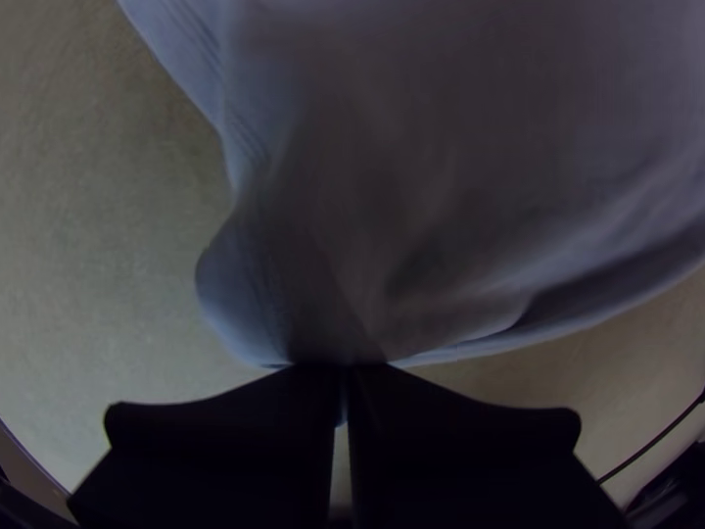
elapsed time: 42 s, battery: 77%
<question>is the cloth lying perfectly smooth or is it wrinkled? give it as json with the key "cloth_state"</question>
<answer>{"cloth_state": "wrinkled"}</answer>
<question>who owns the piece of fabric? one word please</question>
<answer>unknown</answer>
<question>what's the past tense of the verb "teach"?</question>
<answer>taught</answer>
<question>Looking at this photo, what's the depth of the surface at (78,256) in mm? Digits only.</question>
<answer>101</answer>
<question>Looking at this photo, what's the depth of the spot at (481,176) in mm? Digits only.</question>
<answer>97</answer>
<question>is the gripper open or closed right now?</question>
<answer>closed, or very nearly</answer>
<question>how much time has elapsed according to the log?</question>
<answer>the elapsed time is 42 s.</answer>
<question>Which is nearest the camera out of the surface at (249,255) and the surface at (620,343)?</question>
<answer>surface at (249,255)</answer>
